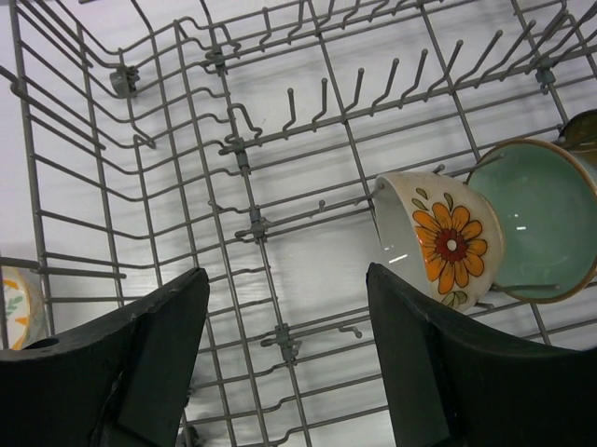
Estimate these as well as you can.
Estimate the distance from the camera to the teal bowl. A rough figure will do.
=> 0.28 metres
Say how far the point at 242,318 is from the point at 100,291. A rough figure will do.
=> 0.16 metres
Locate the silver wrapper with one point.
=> I can't tell, because I don't see any silver wrapper.
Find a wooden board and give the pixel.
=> I'd need a view that shows the wooden board, and this one doesn't.
